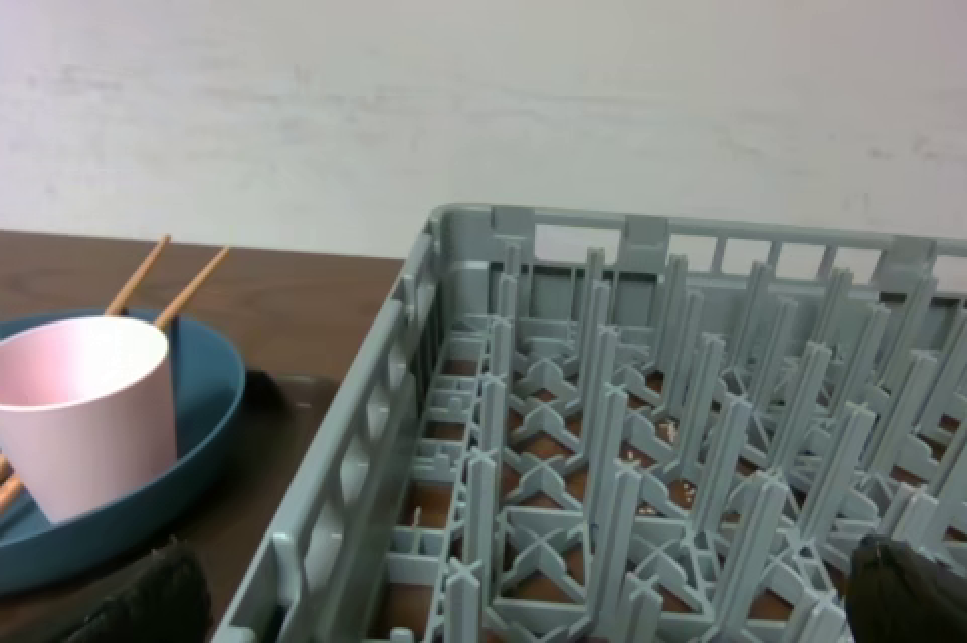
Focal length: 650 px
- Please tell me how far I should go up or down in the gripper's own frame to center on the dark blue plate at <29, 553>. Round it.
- The TCP, moving up or down in the gripper frame to center on the dark blue plate at <29, 553>, needs to go 4 inches down.
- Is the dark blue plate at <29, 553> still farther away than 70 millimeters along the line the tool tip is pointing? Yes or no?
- Yes.
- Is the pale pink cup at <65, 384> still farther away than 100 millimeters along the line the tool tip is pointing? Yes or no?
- Yes.
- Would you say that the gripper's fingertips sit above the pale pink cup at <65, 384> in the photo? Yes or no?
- No.
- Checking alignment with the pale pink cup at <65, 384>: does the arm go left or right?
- It's left for the pale pink cup at <65, 384>.
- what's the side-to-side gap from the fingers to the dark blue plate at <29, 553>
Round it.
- For the dark blue plate at <29, 553>: 7 inches left.
